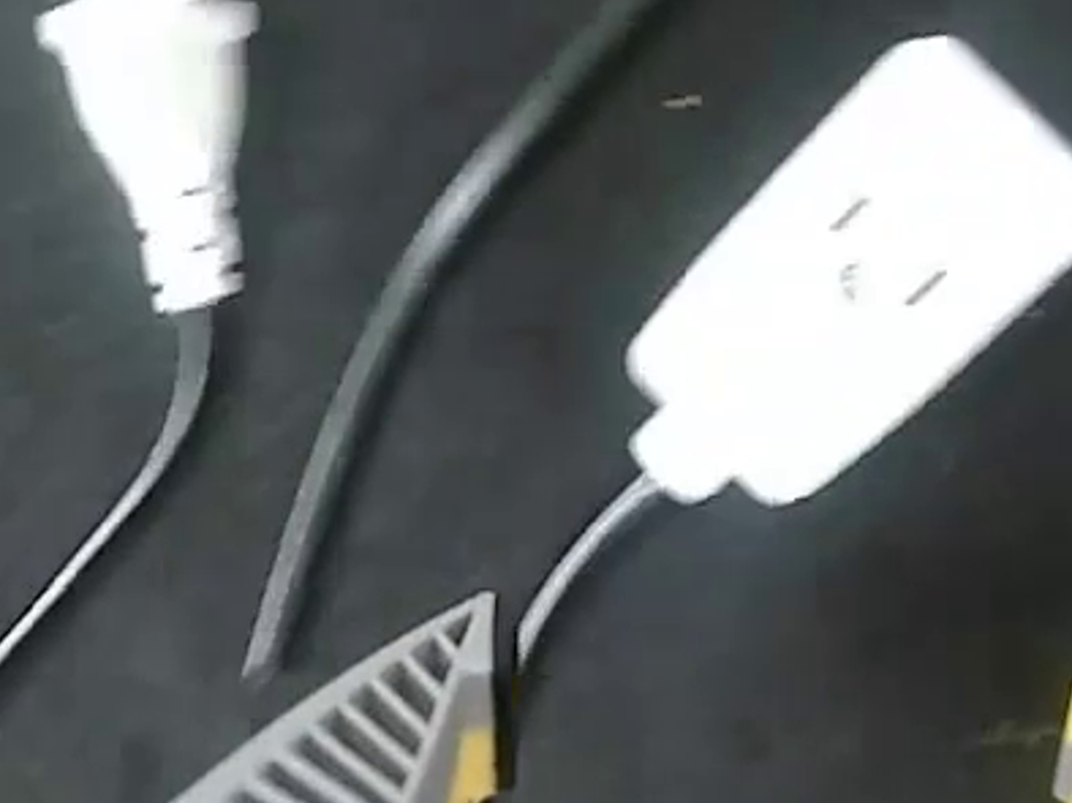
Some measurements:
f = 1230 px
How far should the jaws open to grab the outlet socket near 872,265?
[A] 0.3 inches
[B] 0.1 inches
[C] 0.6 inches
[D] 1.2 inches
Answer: [D]
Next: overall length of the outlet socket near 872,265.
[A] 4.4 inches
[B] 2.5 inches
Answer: [B]
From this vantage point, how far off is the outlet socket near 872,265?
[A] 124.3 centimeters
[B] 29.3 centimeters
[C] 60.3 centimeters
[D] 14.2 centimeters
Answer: [D]
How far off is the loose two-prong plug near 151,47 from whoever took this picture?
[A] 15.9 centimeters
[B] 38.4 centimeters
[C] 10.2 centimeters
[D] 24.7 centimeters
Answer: [A]
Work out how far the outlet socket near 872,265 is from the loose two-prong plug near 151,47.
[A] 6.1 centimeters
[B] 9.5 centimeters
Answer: [B]
